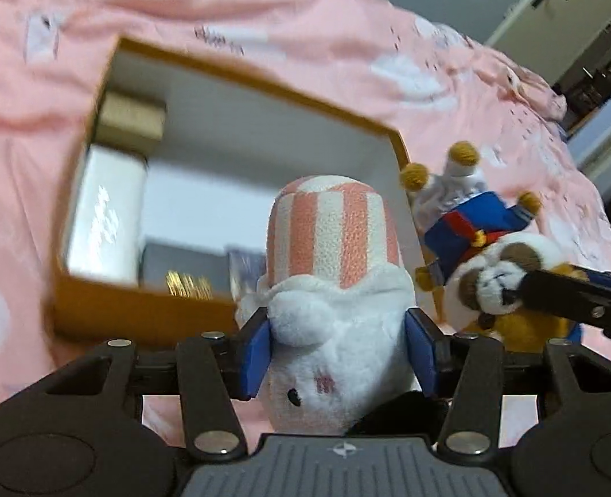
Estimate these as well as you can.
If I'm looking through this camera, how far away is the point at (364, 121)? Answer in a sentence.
The camera is separated from the point at (364, 121) by 16.6 inches.
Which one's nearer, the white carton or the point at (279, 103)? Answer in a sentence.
Looking at the white carton and the point at (279, 103), the camera sits closer to the white carton.
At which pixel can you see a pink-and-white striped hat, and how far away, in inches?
(337, 280), 5.6 inches
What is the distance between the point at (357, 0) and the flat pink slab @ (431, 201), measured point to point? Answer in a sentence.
The camera can't see the flat pink slab from here.
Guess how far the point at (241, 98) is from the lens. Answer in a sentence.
Seen from the camera, the point at (241, 98) lies at a depth of 14.9 inches.
